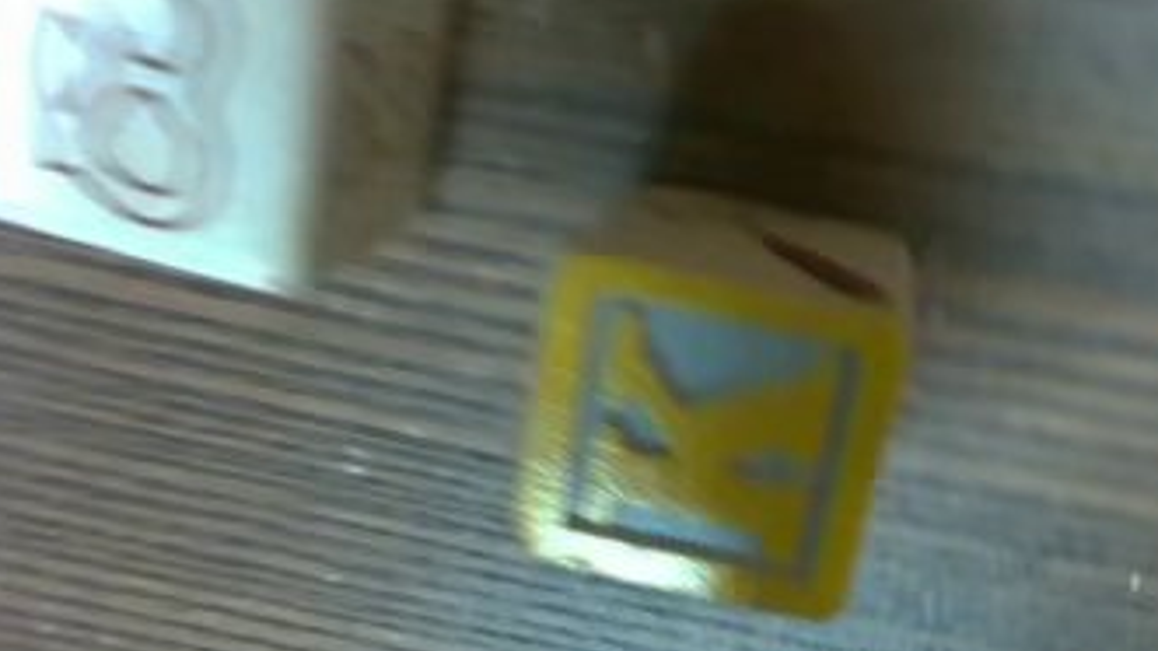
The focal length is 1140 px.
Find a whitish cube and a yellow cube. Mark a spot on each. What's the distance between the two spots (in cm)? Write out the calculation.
Whitish cube: pixel (173, 61), depth ≈ 8.9 cm
Yellow cube: pixel (711, 418), depth ≈ 9.6 cm
Gap across the image ≈ 5.1 cm
Depth gap = 9.6 - 8.9 = 0.7 cm
Total distance = √(gap across the image² + depth gap²) = √(5.1² + 0.7²) = 5.1 cm
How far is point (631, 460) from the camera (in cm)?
9.8
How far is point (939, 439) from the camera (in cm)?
12.8
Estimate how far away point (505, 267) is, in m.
0.125
